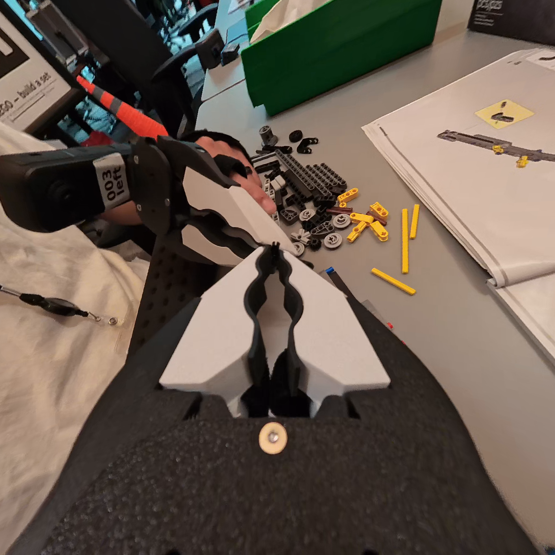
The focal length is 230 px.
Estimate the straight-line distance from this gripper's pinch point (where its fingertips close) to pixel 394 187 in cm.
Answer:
18.2

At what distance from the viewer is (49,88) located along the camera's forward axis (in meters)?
0.51

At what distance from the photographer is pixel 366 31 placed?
32.5 cm

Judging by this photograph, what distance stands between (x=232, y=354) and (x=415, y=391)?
0.05 m

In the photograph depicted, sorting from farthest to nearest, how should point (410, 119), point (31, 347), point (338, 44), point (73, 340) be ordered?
point (338, 44) → point (410, 119) → point (73, 340) → point (31, 347)

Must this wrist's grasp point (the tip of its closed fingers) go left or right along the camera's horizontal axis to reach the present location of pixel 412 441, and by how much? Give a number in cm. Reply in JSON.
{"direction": "right", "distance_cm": 3.1}

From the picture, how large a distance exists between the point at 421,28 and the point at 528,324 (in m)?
0.42

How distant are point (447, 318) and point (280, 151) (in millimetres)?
310

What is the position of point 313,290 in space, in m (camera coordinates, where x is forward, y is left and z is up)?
(0.100, -0.016, -0.006)

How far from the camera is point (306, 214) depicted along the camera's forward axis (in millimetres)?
272

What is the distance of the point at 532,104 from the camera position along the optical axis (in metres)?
0.23

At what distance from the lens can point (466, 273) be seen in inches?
7.33

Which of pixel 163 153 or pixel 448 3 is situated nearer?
pixel 163 153

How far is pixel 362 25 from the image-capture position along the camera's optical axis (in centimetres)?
32.0

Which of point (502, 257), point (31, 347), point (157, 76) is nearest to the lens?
point (502, 257)

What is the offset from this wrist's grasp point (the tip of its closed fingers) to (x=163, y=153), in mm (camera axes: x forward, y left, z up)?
(21, 84, 77)

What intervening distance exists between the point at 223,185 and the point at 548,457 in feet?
0.81

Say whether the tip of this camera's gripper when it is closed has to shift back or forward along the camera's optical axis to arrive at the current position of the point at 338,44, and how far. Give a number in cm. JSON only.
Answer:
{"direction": "forward", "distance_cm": 18.4}

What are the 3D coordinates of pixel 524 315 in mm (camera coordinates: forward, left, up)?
(157, -167, -25)

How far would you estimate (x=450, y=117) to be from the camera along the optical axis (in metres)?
0.27

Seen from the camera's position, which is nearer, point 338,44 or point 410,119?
point 410,119

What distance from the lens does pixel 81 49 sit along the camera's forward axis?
201.4cm

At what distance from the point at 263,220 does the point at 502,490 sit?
0.680 feet

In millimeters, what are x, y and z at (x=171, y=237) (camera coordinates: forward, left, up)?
(208, 94, 36)

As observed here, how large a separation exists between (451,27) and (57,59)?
0.77 metres

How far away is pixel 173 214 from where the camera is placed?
0.634ft

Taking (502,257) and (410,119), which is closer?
(502,257)
